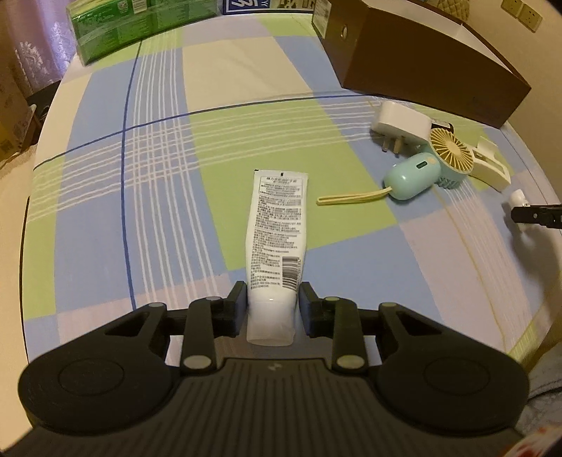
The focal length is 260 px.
Can you tell how far the spot at pixel column 243, row 192 is from the camera? -> 21.1 cm.
i need the depth for the spot at pixel column 479, row 224 -> 22.3 cm.
Distance from camera: which is greater, the spot at pixel column 392, row 60 or the spot at pixel column 116, row 49? -> The spot at pixel column 116, row 49.
How far away from the viewer does the spot at pixel column 209, row 233 sit? -> 19.1 cm.
Range to the spot at pixel column 313, row 162? -> 23.3 cm.
Where along the depth axis is the spot at pixel column 363, row 164, counting from the camera? -> 23.9 cm.
